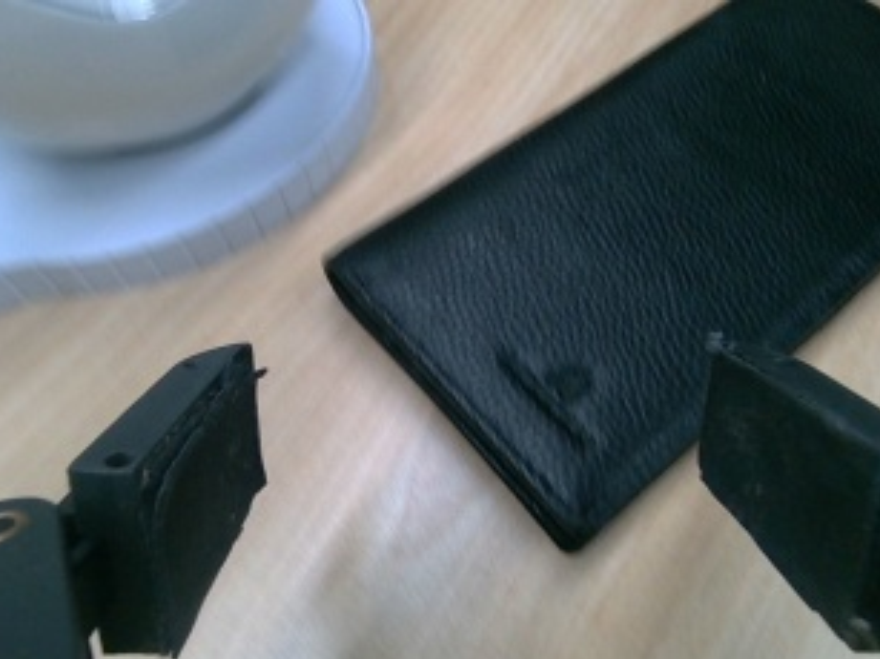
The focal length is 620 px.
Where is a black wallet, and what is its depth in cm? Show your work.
Pixel: (695, 210)
Endpoints: (592, 92), (808, 334)
Span in pixels = √((808 - 592)² + (334 - 92)²) = 324 px
Actual span ≈ 9.1 cm
Depth = focal length × actual span / span in pixels = 620 × 9.1 / 324 = 17.4 cm
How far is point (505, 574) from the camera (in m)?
0.136
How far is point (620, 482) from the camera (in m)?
0.130
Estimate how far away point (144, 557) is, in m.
0.068
